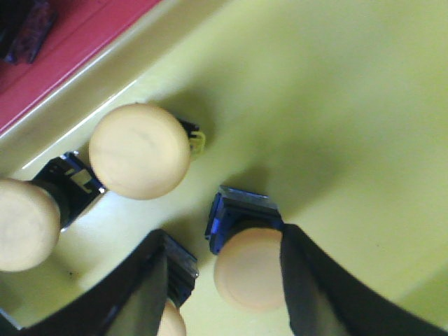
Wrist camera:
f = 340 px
Width of the yellow button located at (138, 147) greater than 2 cm?
Yes.

How much distance separates the camera from the yellow tray? (in centimetres) Round it.
Approx. 21 cm.

